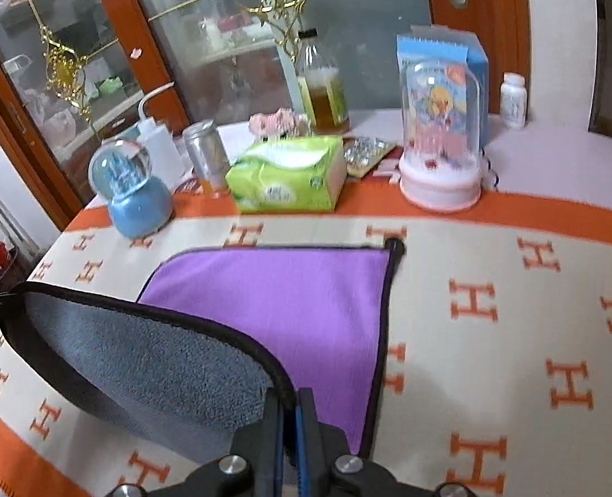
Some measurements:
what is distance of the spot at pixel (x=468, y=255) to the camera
328mm.
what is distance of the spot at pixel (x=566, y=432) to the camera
177mm.
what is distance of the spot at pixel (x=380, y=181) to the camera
455mm.
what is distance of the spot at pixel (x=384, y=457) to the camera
204mm.
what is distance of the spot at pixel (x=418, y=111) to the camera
337mm.
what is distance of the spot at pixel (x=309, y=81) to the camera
525mm.
